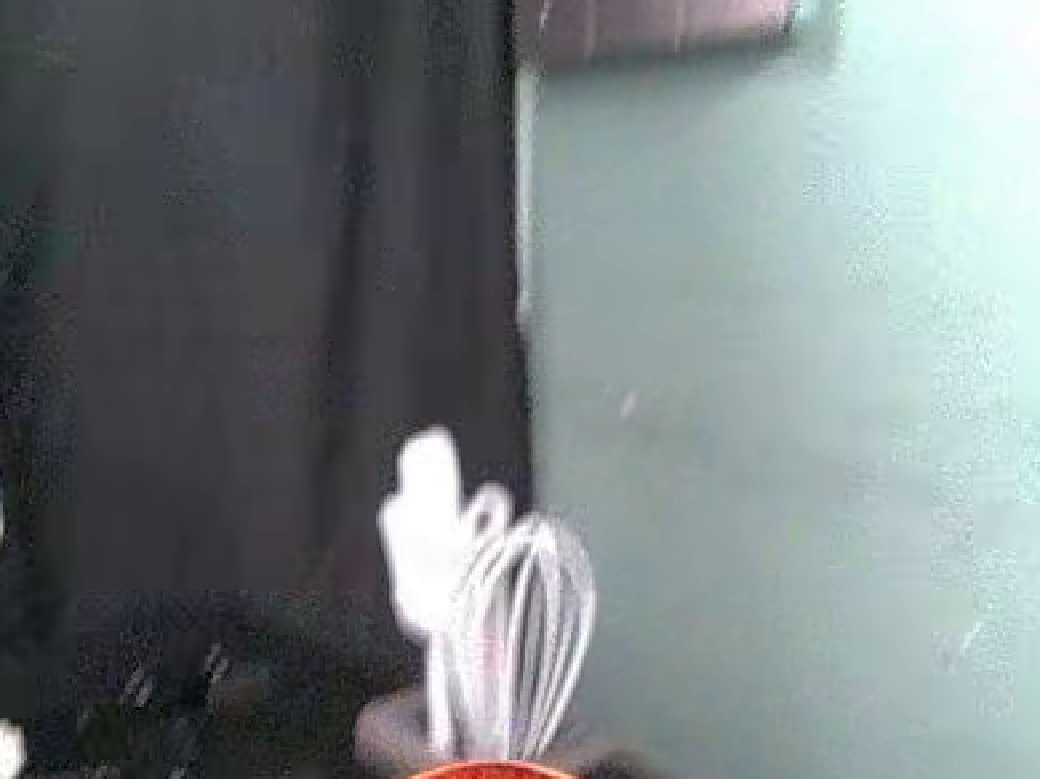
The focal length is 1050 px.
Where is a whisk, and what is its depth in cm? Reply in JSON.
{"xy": [521, 614], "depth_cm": 37.7}
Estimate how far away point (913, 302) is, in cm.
76.2
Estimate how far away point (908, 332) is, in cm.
77.0
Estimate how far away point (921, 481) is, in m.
0.788
